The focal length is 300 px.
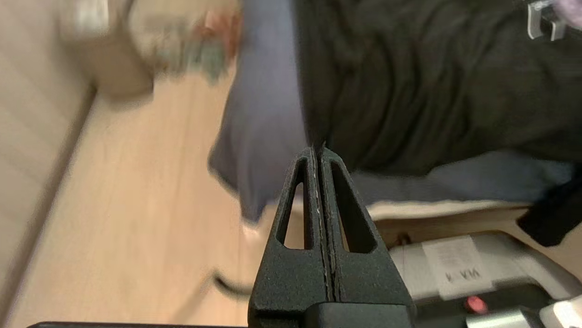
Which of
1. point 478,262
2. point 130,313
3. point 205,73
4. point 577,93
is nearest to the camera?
point 577,93

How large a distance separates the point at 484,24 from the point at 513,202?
1.005ft

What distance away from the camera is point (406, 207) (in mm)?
524

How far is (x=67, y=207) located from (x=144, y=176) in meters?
0.262

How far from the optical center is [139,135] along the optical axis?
1.134 m

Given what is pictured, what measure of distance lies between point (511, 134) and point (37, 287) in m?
1.192

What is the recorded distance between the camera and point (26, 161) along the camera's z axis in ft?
3.100

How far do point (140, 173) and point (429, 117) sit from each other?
975 millimetres

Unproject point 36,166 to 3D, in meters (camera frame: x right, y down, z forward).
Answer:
(-0.841, 0.008, 0.985)

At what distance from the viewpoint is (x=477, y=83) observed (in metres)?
0.374

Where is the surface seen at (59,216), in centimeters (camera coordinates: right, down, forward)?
(-76.2, 17.1, 97.8)

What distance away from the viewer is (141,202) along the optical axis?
3.250ft

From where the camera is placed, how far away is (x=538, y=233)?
1.804 feet

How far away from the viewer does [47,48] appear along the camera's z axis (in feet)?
3.294

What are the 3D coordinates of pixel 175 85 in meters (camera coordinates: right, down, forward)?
(-0.484, -0.326, 1.264)

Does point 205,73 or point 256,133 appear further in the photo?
point 205,73

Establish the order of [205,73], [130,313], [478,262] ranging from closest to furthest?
[478,262]
[130,313]
[205,73]

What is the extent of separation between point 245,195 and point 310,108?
18.3 cm

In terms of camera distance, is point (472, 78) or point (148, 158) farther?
point (148, 158)

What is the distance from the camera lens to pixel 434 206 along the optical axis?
521mm

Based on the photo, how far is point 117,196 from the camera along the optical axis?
100.7 cm

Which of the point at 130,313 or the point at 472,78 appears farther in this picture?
the point at 130,313

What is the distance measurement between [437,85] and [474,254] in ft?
1.272
